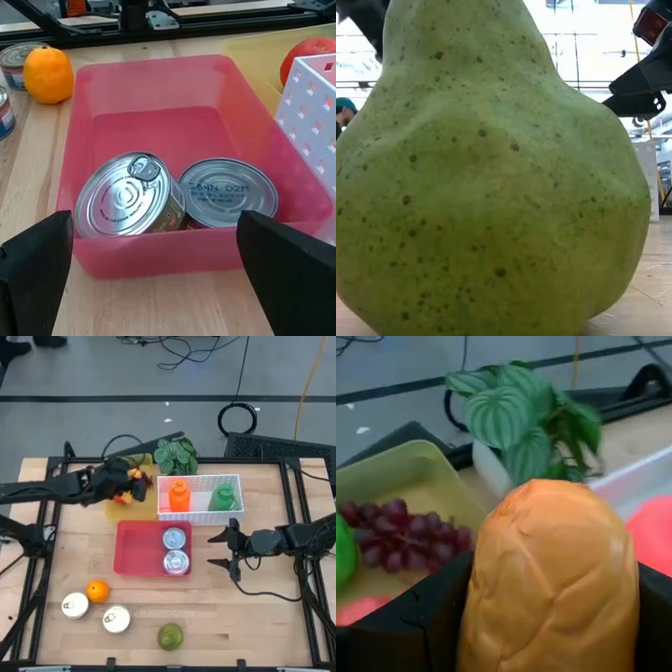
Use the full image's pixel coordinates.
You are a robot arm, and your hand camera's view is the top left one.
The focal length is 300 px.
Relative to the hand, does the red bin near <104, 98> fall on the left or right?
Left, no doubt.
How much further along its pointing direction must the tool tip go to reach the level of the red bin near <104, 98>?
That'd be 30.8 centimetres.
